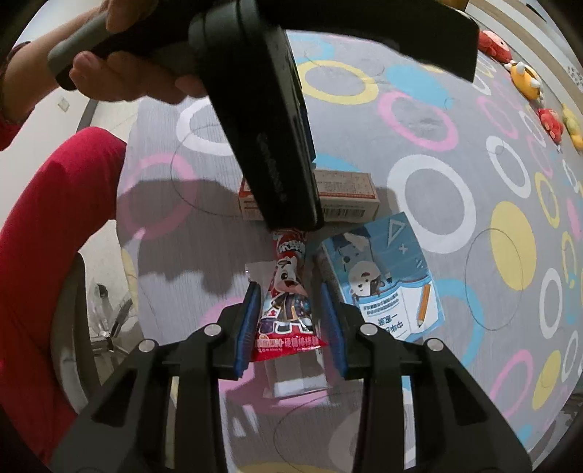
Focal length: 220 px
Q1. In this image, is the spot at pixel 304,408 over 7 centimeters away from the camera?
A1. Yep.

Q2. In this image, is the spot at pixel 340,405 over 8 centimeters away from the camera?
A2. Yep.

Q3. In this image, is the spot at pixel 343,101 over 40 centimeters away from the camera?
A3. Nope.

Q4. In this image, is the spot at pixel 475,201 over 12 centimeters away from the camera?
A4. Yep.

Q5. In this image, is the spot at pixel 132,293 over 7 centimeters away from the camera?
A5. Yep.

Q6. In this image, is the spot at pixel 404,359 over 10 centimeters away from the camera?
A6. Nope.

